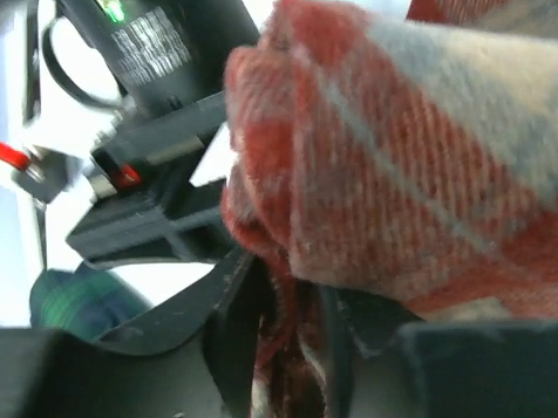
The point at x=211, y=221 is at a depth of 0.168 m.
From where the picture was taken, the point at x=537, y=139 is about 0.094 m away.
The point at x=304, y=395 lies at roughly 0.127 m from the camera.
